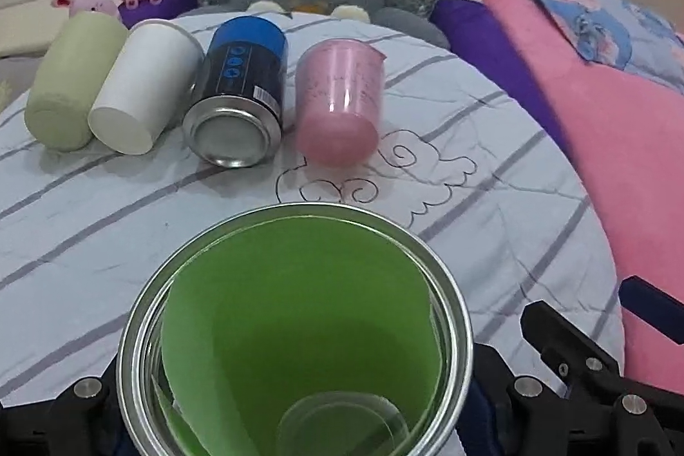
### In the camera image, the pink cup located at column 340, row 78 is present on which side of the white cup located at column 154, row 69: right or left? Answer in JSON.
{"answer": "right"}

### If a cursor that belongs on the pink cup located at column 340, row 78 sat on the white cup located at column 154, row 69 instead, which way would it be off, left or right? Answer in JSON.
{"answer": "left"}

